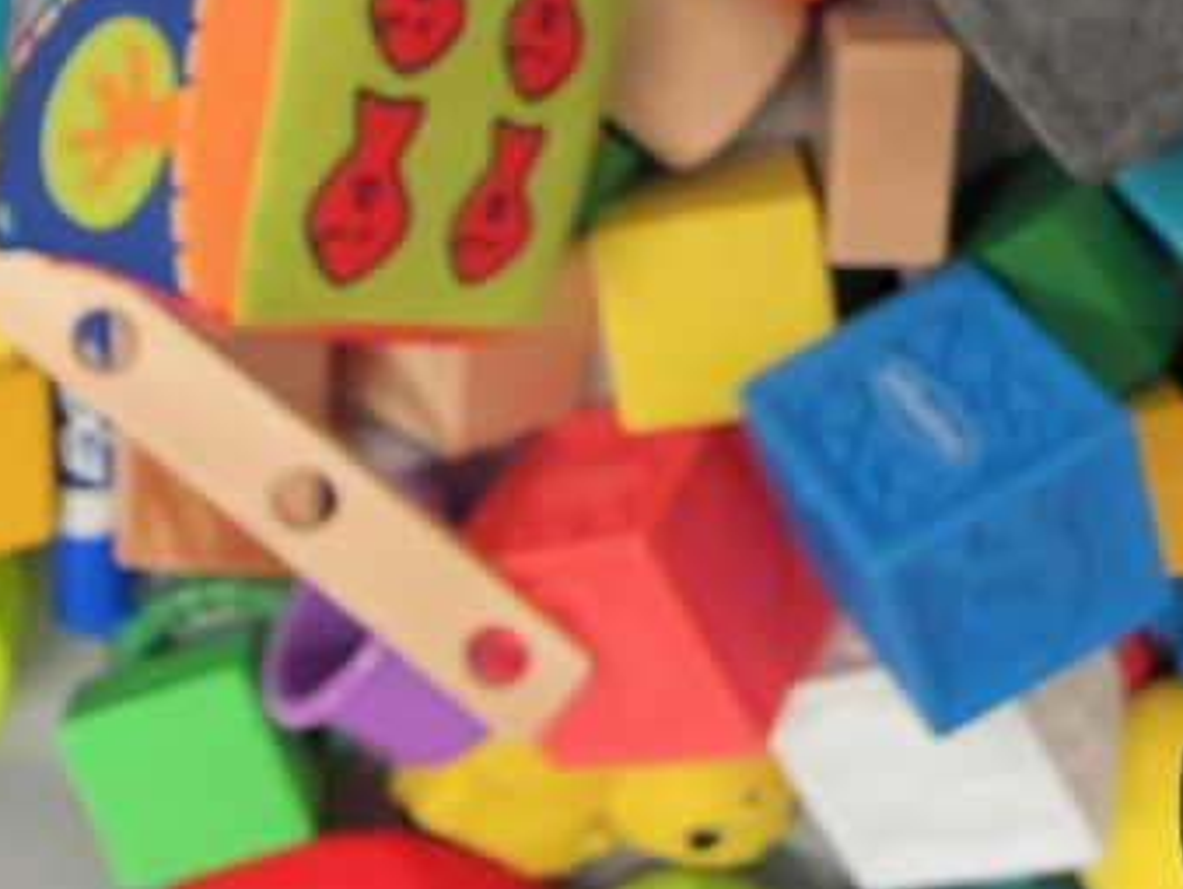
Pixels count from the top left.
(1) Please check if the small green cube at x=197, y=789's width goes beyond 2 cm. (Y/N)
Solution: Y.
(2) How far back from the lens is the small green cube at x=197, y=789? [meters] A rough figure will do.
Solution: 0.40 m.
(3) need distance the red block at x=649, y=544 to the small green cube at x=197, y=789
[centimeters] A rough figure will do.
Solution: 13 cm.
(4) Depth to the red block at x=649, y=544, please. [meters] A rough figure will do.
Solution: 0.34 m.
